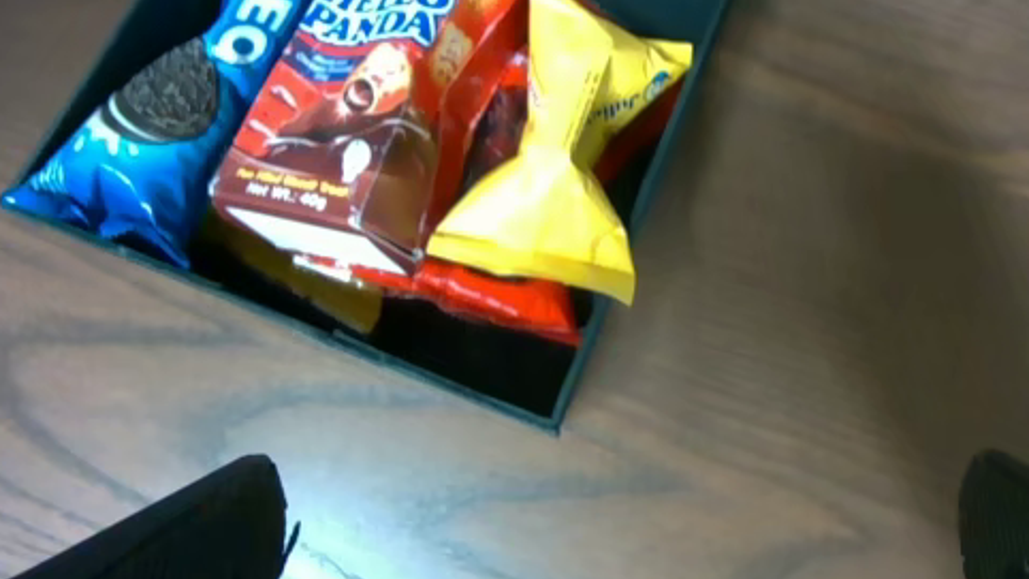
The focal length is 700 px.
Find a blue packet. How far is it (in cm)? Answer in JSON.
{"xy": [120, 182], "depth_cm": 21.4}
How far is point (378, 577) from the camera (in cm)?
27.8
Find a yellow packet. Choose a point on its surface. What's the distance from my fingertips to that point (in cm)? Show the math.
Where the fingertips would meet: pixel (609, 508), depth ≈ 9.5 cm
Yellow packet: pixel (534, 223), depth ≈ 21.2 cm
Forward = object depth − fingertip depth = 21.2 − 9.5 = 11.7 cm
Right of the fingertips ≈ -2.3 cm
Down from the fingertips ≈ -4.4 cm
Distance = √(forward² + right² + down²) = √(11.7² + (-2.3)² + (-4.4)²) = 12.7 cm
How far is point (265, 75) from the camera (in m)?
0.238
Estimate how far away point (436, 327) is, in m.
0.296
